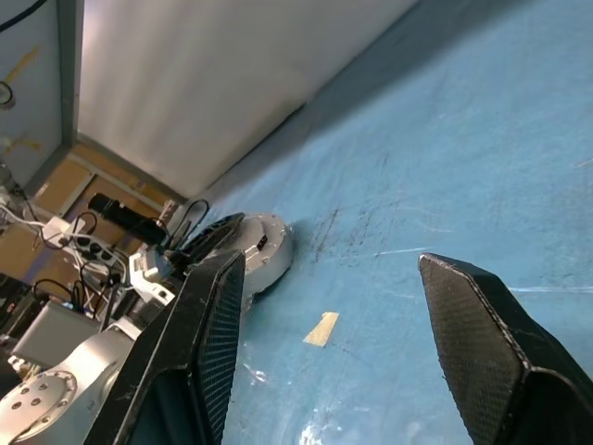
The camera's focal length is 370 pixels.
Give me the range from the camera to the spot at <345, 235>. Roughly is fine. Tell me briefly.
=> Around 29 centimetres.
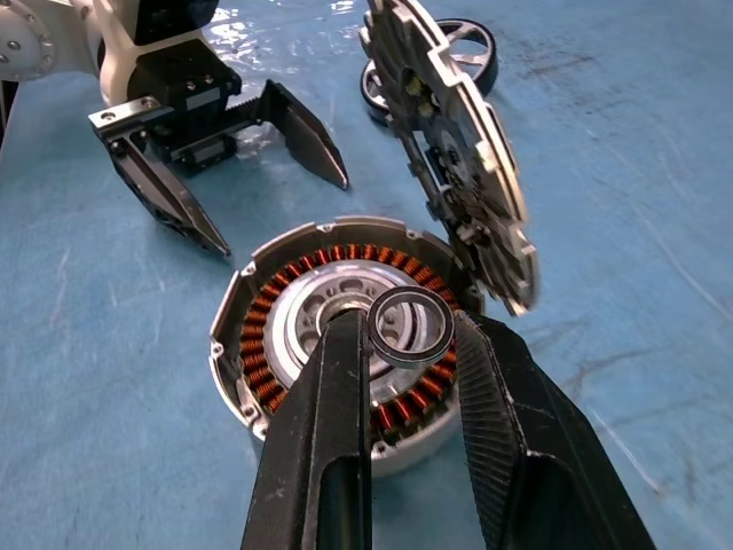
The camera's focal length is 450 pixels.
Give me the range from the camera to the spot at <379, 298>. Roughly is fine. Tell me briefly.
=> Around 11 centimetres.
